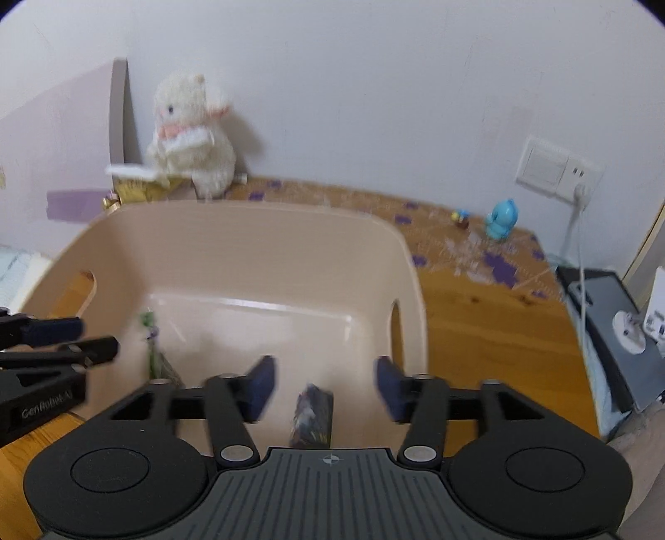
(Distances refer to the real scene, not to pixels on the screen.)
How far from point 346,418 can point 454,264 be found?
0.275m

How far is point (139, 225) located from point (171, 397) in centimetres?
26.7

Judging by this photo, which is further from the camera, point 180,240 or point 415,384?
point 180,240

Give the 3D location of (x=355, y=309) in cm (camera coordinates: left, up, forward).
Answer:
(-2.5, -1.7, 31.5)

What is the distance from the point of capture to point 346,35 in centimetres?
36.7

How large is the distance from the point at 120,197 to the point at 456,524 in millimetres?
552

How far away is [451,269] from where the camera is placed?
0.409 meters

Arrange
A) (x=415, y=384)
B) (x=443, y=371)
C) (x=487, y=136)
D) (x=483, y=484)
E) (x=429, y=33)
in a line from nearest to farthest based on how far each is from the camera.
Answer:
(x=483, y=484)
(x=415, y=384)
(x=443, y=371)
(x=429, y=33)
(x=487, y=136)

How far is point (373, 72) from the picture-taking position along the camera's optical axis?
0.405 metres

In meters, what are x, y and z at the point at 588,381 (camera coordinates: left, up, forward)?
(-0.324, -0.112, 0.279)

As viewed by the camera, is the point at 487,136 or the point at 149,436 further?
the point at 487,136

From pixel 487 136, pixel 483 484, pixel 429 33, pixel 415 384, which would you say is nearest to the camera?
pixel 483 484

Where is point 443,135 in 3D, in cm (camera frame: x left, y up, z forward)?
(-19.0, 26.6, 45.3)

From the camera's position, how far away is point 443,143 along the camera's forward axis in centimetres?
46.2

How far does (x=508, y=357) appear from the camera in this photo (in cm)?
30.6

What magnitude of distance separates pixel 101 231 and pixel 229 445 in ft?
0.988

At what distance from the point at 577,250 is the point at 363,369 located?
22.72 inches

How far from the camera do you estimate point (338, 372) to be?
28.4cm

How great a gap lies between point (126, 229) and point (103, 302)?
0.082m

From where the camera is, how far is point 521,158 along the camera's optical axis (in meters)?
0.435

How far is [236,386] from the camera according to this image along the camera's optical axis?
0.094 metres

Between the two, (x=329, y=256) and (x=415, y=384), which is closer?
(x=415, y=384)

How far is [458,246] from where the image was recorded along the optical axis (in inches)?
17.74
